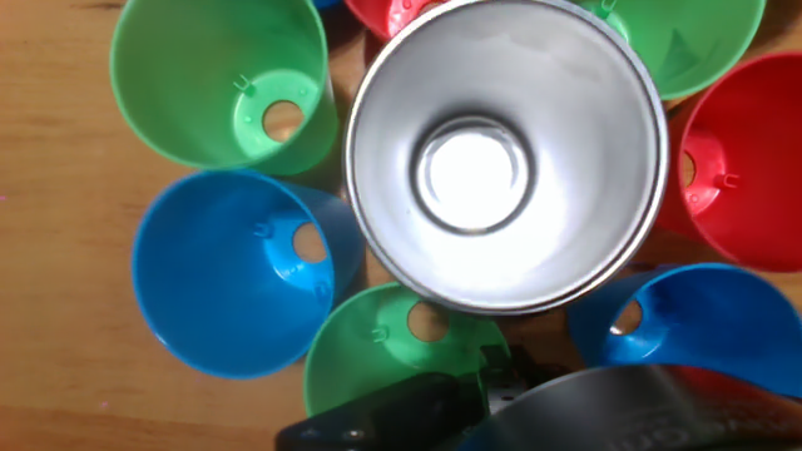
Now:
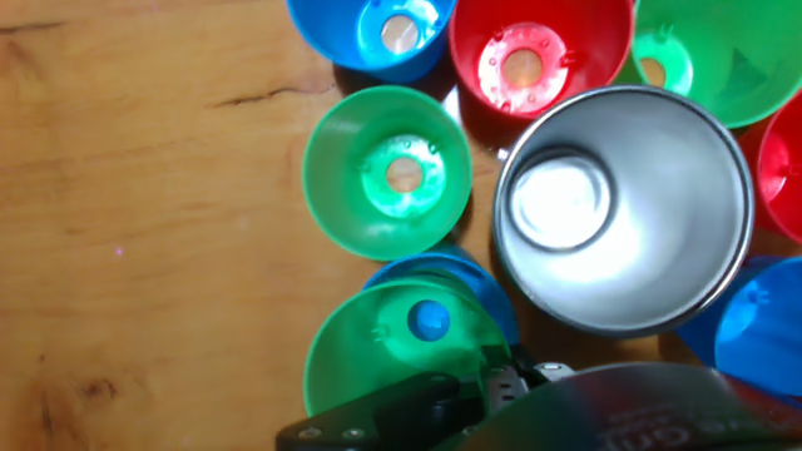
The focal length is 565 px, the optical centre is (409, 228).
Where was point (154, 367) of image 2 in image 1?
out of view
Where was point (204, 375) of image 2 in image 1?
[28, 322]
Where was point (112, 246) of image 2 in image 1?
out of view
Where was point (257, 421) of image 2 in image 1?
[83, 385]
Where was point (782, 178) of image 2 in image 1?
[716, 189]
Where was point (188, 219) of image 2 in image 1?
[34, 136]
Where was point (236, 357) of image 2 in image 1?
[67, 307]
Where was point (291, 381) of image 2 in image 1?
[129, 344]
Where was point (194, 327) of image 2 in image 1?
[24, 264]
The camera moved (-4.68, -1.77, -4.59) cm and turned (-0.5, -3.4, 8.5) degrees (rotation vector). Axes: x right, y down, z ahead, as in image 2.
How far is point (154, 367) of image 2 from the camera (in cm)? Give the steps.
Same point in image 1: out of view, so can't triangulate
Estimated depth ≈ 36.7 cm
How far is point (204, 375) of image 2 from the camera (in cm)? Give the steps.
Same point in image 1: (28, 322)
Lens distortion: small
Corrected for the turn = (28, 322) rotated by (0.5, 3.4, -8.5) degrees = (92, 364)
Disparity in x = 92 − 204 = -112 px
Pixels from centre = 92 − 409 = -317 px
Depth = (focal length × move right − pixels from centre × move ahead) / disparity = (565 × (-4.68) − (-317) × (-4.59)) / (-112) = (-2644.2 − 1455.03) / (-112) = -4099.23 / (-112) = 36.6 cm
